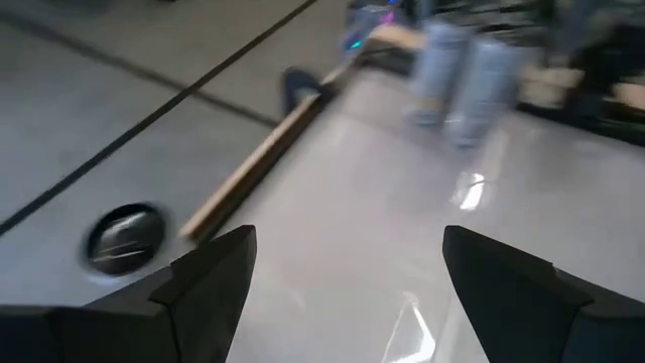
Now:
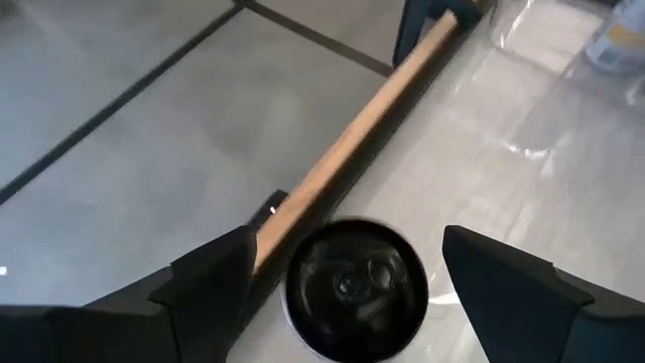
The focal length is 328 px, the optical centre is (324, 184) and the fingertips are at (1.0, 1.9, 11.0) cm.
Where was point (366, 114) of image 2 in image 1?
[241, 167]
